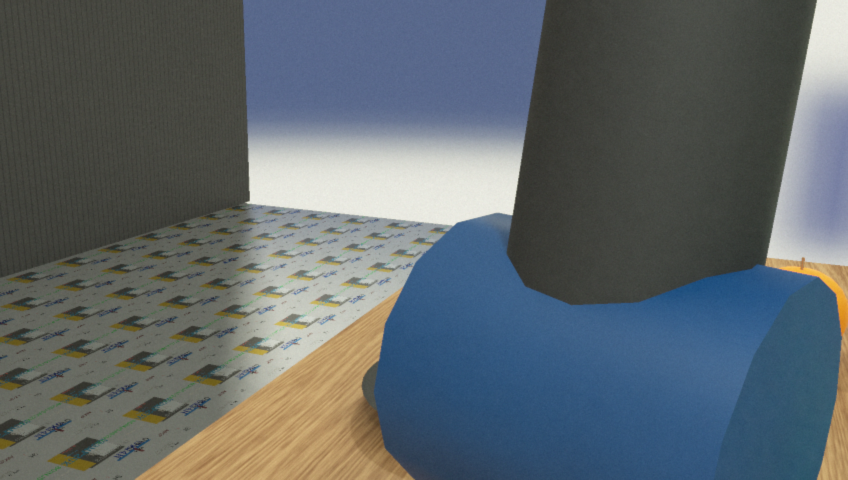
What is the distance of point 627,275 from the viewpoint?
0.617 feet

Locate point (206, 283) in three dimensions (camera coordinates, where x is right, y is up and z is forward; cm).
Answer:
(-106.0, -21.2, 385.6)

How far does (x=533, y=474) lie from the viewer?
0.191 meters

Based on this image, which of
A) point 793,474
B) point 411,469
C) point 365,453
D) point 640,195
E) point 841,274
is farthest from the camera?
point 841,274

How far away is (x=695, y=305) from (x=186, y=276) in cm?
398.4

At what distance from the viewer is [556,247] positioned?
198 millimetres

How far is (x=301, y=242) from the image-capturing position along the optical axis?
465.5cm

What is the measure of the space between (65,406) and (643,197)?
2.728 meters

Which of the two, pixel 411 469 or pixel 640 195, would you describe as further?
pixel 411 469

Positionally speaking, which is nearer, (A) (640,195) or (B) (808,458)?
(A) (640,195)

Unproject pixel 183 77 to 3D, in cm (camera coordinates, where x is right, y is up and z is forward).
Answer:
(-150.4, 101.6, 494.8)

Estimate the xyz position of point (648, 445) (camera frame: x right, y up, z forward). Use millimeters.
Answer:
(48, -44, 170)

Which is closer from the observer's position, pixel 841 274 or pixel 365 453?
pixel 365 453

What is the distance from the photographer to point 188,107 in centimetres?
502.4

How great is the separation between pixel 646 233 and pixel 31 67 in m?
4.302

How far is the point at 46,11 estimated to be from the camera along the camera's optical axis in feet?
12.956

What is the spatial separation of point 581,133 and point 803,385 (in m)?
0.084

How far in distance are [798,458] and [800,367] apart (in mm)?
31

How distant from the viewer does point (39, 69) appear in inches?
155.49

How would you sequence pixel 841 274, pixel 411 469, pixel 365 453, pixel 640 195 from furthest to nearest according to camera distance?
pixel 841 274, pixel 365 453, pixel 411 469, pixel 640 195

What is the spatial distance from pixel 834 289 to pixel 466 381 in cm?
52.9

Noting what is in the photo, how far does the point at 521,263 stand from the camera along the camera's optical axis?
0.208m

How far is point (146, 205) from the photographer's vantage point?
477.0cm
